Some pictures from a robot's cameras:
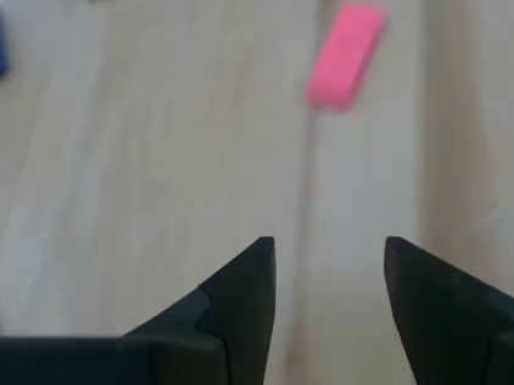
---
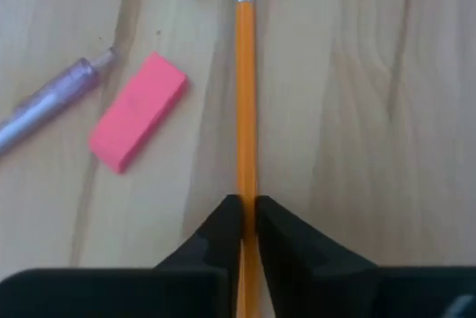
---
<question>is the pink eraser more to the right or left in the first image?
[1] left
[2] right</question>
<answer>2</answer>
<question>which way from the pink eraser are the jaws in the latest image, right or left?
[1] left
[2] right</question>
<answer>2</answer>
